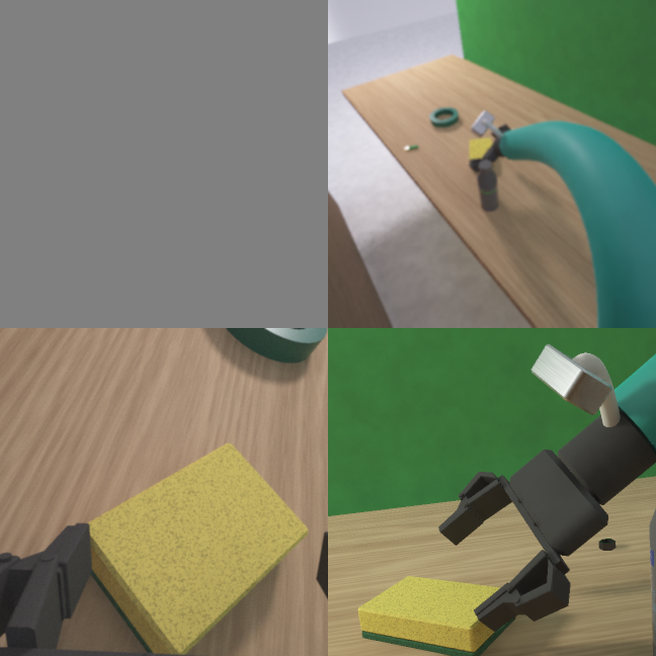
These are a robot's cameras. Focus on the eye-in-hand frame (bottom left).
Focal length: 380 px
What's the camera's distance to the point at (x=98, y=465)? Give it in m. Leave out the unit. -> 0.230
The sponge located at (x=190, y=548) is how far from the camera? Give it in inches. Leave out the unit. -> 7.4
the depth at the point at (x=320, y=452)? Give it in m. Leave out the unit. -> 0.305
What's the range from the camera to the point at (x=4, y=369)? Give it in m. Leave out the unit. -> 0.243
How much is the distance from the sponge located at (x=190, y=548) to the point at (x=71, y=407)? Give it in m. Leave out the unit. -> 0.124
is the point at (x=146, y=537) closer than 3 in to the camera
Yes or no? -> No.
